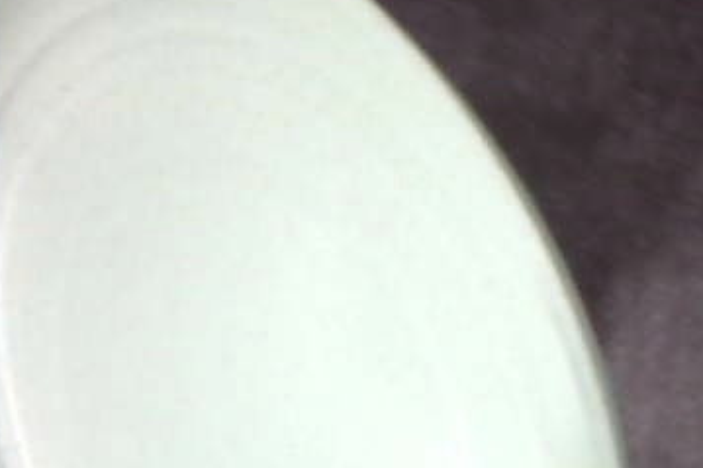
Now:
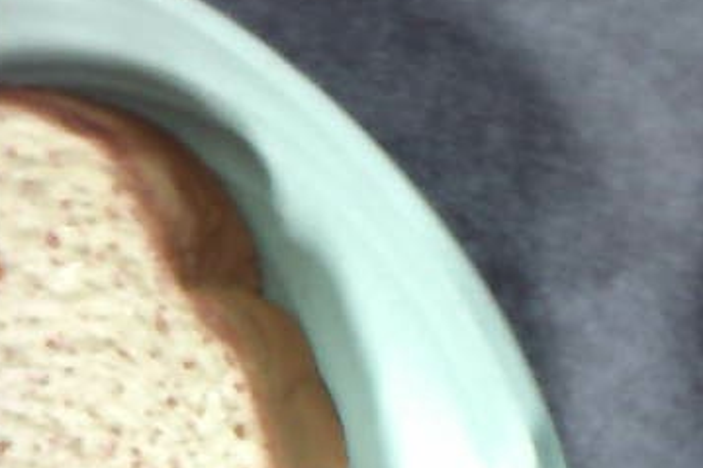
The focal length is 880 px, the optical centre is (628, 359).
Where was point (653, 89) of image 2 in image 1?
out of view
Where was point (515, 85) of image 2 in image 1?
out of view
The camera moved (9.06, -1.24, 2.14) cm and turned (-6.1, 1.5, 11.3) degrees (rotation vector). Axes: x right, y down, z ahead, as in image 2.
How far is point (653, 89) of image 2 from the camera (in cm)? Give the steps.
Same point in image 1: out of view, so can't triangulate
Depth by eye ≈ 12.5 cm
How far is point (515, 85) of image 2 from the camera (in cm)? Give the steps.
Same point in image 1: out of view, so can't triangulate
Depth by eye ≈ 13.0 cm
